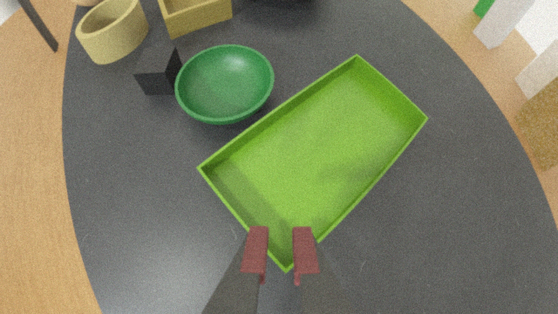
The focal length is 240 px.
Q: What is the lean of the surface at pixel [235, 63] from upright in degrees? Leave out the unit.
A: 44
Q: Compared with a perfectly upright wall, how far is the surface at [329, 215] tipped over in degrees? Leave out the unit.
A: 89
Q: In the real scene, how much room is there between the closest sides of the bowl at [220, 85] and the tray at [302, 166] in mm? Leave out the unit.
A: 8
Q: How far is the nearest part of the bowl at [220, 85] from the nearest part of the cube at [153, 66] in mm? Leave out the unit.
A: 9
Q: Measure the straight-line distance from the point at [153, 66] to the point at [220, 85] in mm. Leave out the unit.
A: 68
